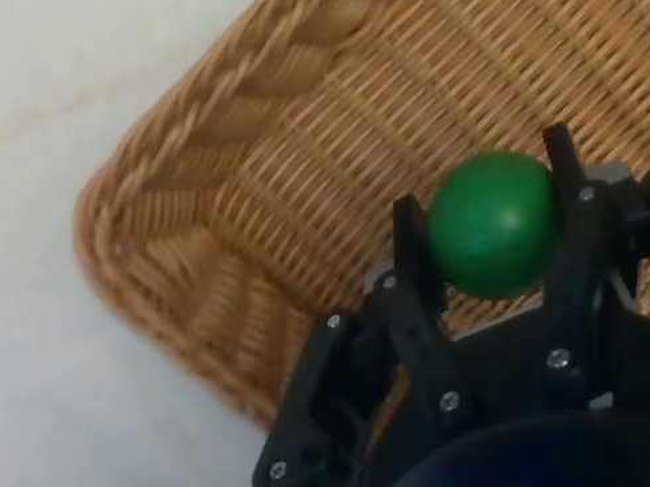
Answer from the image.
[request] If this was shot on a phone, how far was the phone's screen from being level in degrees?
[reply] 20
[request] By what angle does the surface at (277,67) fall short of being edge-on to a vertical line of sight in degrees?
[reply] 24
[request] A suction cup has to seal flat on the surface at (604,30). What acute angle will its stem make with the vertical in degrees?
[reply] 1
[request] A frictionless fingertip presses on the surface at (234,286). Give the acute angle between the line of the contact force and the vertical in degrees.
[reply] 68
